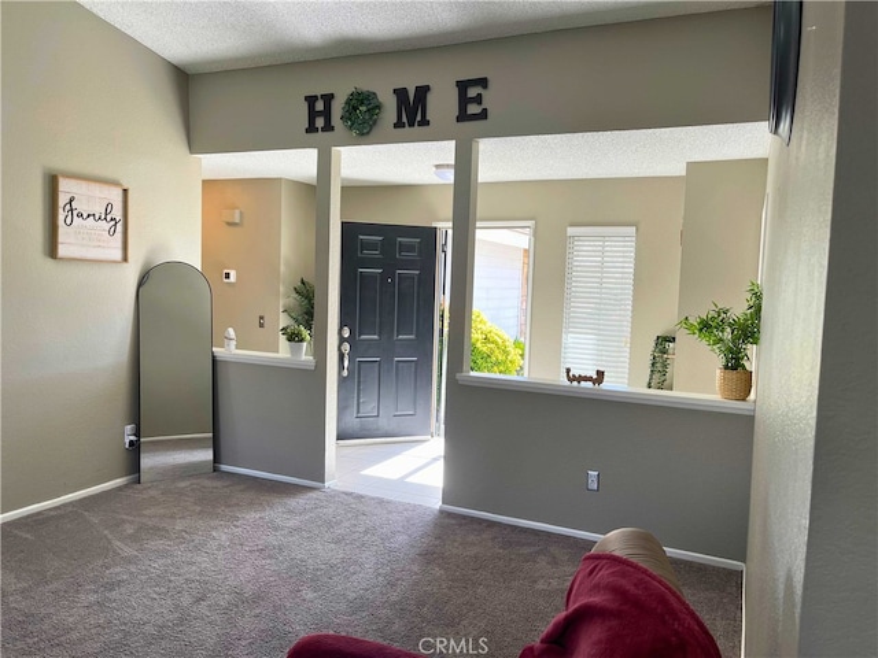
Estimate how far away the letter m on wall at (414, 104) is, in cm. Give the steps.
Edges: (416, 85), (416, 127)
Actual size ≈ 26.8 cm
Size in pixels = 127 − 85 = 42 px
Focal length ≈ 630 px
Distance = focal length × actual size / size in pixels = 630 × 26.8 / 42 = 402.0 cm
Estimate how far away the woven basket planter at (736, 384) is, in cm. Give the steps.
Edges: (716, 384), (752, 384)
Actual size ≈ 19.2 cm
Size in pixels = 752 − 716 = 36 px
Distance = focal length × actual size / size in pixels = 630 × 19.2 / 36 = 336.0 cm
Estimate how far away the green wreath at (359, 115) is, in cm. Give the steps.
Edges: (360, 88), (360, 137)
Actual size ≈ 32.6 cm
Size in pixels = 137 − 88 = 49 px
Distance = focal length × actual size / size in pixels = 630 × 32.6 / 49 = 419.1 cm
